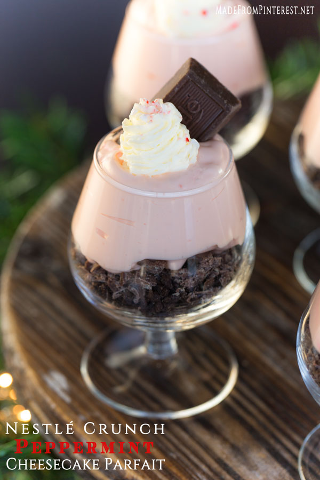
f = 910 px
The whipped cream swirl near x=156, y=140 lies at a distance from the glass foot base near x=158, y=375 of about 130 millimetres.
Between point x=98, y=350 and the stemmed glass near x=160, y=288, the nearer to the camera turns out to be the stemmed glass near x=160, y=288.
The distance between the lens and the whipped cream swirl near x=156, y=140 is 349 millimetres.
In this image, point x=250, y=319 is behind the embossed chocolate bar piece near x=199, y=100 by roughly 78 millimetres.
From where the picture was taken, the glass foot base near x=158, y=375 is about 429 millimetres away.
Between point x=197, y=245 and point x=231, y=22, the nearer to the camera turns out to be point x=197, y=245.
